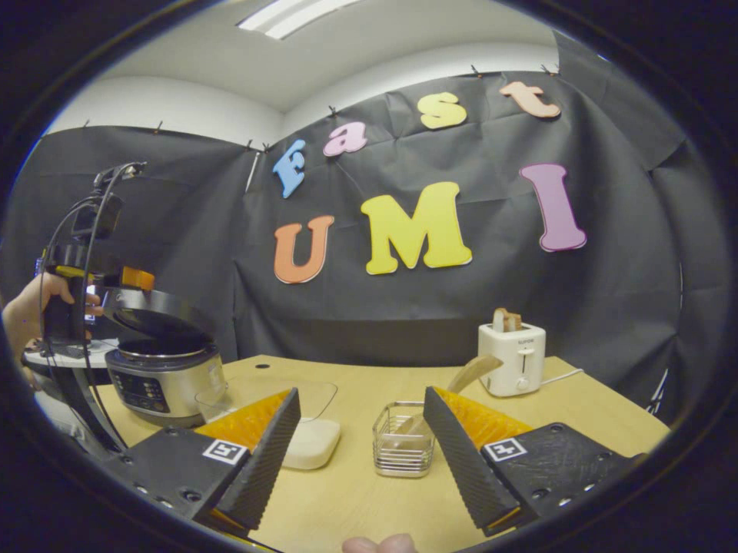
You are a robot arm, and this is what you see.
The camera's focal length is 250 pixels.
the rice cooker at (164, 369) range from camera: 27 cm
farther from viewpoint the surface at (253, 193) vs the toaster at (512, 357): The surface at (253, 193)
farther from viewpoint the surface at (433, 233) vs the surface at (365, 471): The surface at (433, 233)
